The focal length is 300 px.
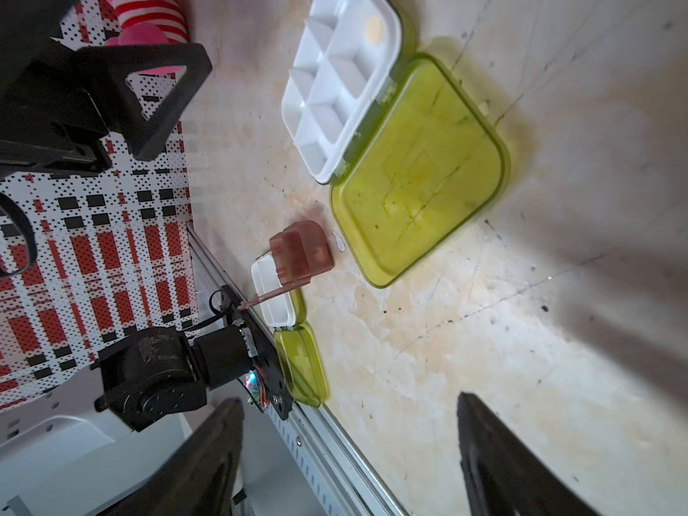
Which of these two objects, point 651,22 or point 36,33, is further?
point 36,33

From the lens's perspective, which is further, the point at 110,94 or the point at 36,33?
the point at 110,94

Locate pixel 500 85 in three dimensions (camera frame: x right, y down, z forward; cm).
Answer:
(6.1, -6.2, 11.2)

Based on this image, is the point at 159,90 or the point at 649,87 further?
the point at 159,90

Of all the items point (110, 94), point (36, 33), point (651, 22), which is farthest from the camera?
point (110, 94)

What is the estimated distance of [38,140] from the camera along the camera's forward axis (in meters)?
0.136

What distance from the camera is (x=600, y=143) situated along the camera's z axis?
94 millimetres

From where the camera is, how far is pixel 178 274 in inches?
24.44

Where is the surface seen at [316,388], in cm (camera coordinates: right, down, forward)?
(-2.4, 10.9, 26.5)

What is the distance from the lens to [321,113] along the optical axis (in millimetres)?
169

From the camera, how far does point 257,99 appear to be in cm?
26.4

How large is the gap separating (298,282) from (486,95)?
0.156m

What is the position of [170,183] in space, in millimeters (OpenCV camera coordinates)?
(-321, -128, 546)

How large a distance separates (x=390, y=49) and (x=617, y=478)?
0.603 ft

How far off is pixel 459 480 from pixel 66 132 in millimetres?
277

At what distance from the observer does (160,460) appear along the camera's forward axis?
0.823 m

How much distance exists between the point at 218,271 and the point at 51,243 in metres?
0.269

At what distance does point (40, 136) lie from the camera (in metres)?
0.138

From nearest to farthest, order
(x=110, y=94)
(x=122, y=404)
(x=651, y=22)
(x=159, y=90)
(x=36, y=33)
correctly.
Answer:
1. (x=651, y=22)
2. (x=36, y=33)
3. (x=110, y=94)
4. (x=122, y=404)
5. (x=159, y=90)

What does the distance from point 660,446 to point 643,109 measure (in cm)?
10.2

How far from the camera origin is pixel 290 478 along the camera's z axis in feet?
1.296

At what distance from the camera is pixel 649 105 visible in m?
0.084

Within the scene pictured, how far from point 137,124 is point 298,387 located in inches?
9.47
